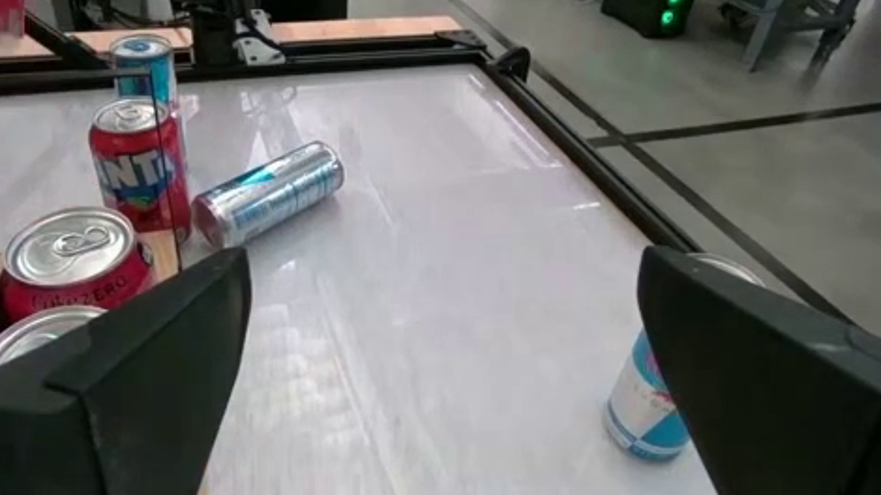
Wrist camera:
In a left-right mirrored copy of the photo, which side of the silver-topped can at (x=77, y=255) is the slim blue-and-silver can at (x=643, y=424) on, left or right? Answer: left
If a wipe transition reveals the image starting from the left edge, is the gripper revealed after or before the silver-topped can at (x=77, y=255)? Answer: after
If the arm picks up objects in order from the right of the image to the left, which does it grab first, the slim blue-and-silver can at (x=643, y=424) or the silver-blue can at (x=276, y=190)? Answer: the slim blue-and-silver can
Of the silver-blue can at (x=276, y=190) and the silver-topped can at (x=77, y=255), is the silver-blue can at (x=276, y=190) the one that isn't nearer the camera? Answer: yes
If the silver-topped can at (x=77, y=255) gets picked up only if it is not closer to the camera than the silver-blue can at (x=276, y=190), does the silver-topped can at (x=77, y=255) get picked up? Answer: no
